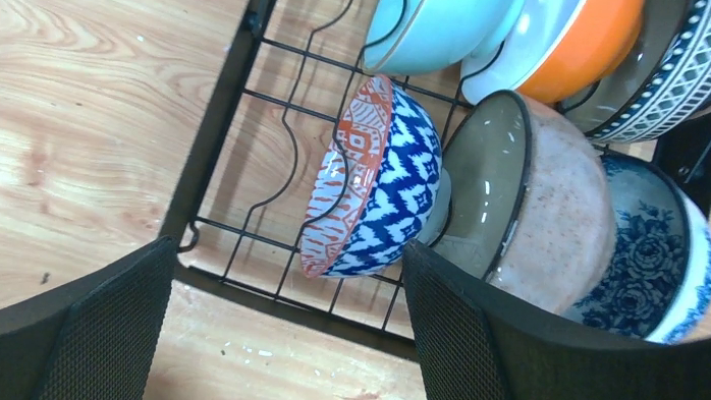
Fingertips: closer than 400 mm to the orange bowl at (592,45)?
yes

